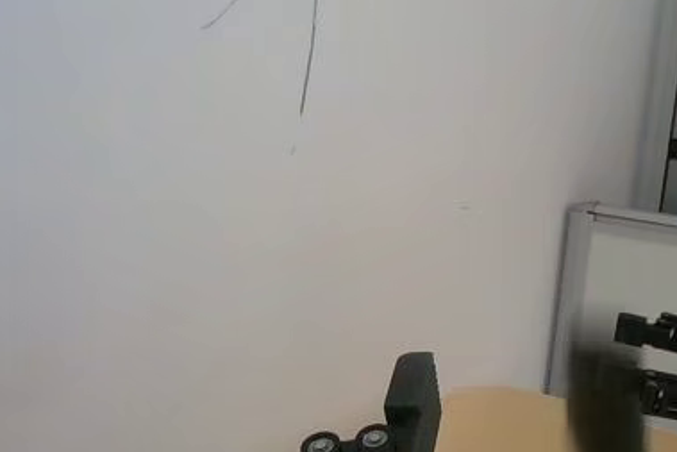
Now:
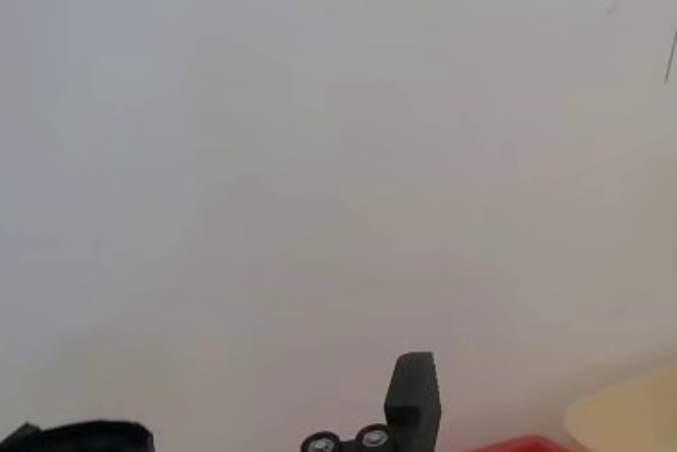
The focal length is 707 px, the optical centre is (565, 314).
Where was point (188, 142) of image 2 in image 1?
out of view
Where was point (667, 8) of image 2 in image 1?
[292, 26]
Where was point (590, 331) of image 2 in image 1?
[224, 427]
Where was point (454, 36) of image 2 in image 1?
out of view
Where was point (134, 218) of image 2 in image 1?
out of view
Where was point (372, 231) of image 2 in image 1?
out of view
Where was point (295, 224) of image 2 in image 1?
out of view
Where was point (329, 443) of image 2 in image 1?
on the gripper
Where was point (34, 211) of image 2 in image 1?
out of view
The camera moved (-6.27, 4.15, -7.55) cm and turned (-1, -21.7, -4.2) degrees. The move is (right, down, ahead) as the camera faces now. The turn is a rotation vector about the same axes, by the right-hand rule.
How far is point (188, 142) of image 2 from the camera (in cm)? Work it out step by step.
Match in image 1: out of view, so can't triangulate
Depth by eye ≈ 32.3 cm
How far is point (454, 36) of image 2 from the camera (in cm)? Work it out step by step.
Match in image 1: out of view, so can't triangulate
Depth by eye ≈ 41.4 cm
